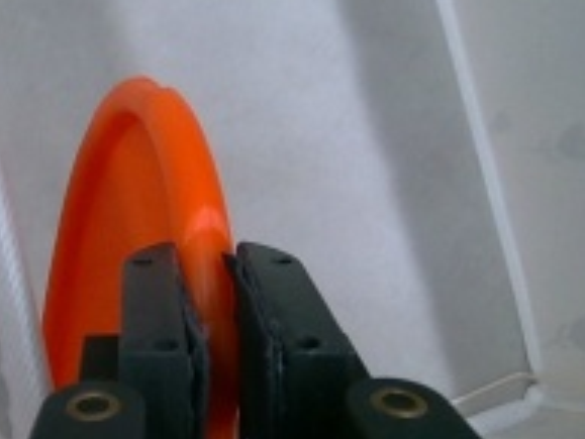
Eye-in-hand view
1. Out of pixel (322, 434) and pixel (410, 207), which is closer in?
Pixel (322, 434)
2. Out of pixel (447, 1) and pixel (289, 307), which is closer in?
Pixel (289, 307)
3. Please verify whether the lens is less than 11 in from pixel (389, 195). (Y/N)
N
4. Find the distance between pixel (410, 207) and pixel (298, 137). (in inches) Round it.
3 in
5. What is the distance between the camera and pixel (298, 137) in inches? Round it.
13 in
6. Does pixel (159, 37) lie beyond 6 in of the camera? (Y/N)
Y
